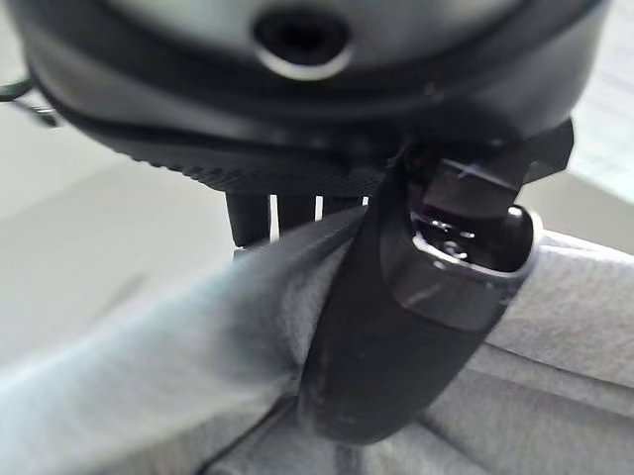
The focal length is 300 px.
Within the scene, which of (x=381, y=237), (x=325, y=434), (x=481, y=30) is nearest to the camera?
(x=481, y=30)

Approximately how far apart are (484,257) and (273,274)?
0.198 feet

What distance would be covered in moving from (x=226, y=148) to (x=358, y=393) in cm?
7.4

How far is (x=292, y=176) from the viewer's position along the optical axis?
7.9cm

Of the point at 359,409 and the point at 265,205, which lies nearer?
the point at 359,409

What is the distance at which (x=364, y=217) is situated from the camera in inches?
3.10

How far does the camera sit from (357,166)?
0.073 m

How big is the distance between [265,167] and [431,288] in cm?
4.9

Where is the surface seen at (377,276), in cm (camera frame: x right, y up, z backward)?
(1.1, -0.7, -7.4)

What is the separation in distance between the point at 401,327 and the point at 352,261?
0.068ft

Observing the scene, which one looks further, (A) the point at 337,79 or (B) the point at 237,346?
(B) the point at 237,346

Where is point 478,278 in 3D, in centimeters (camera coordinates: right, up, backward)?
(3.1, -0.6, -6.4)

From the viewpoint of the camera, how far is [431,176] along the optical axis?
0.066m

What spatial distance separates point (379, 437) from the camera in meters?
0.091

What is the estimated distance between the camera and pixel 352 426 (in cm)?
9.1

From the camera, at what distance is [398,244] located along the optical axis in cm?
6.9

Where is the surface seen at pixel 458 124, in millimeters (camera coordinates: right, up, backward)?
(26, 25, -61)

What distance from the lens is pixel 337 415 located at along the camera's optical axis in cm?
9.2

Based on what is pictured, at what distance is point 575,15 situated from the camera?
0.045 metres

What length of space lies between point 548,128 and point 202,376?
0.404ft

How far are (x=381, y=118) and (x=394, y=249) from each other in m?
0.029

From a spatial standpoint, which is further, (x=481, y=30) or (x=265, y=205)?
(x=265, y=205)

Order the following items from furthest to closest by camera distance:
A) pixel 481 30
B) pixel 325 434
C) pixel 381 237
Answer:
pixel 325 434
pixel 381 237
pixel 481 30
